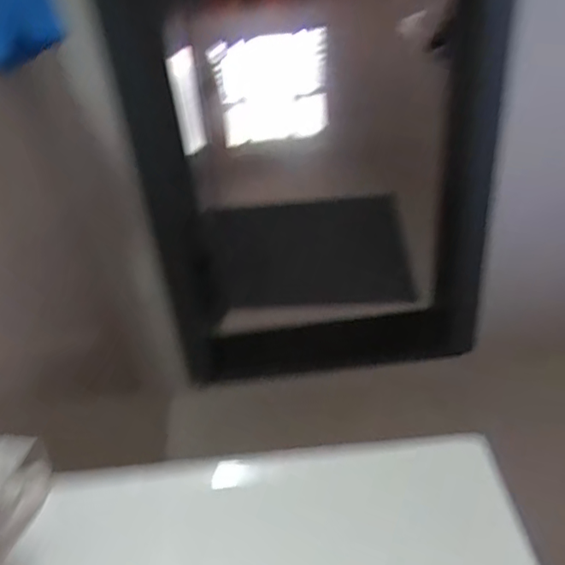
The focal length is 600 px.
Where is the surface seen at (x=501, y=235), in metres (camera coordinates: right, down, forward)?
(0.519, -0.113, 1.455)

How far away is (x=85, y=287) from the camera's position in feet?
4.95

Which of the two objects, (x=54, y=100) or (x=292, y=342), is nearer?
(x=54, y=100)

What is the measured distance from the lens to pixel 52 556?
45.6cm

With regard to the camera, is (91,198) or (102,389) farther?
(102,389)

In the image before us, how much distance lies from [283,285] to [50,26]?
0.99 m

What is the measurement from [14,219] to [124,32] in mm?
536

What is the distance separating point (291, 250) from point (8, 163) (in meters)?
0.71

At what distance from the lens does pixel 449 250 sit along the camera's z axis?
4.936 ft

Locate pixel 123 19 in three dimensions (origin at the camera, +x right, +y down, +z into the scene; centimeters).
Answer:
(-31.1, -51.5, 113.7)

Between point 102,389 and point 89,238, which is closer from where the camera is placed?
point 89,238

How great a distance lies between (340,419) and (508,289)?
56.4 centimetres

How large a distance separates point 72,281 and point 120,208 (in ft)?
0.89

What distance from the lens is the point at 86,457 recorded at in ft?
5.55

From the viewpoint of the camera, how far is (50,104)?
1206 millimetres

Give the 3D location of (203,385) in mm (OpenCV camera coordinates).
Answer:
(-212, 271, 1599)

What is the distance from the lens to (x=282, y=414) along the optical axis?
1.64 metres

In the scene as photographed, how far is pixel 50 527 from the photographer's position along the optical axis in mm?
465

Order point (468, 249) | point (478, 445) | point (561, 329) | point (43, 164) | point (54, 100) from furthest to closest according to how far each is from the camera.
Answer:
point (561, 329) > point (468, 249) > point (43, 164) > point (54, 100) > point (478, 445)

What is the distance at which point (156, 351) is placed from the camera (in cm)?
156.8

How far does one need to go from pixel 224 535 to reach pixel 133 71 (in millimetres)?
1045

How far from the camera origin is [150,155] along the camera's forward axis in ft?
4.59

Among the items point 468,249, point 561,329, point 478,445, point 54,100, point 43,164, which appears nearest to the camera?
point 478,445
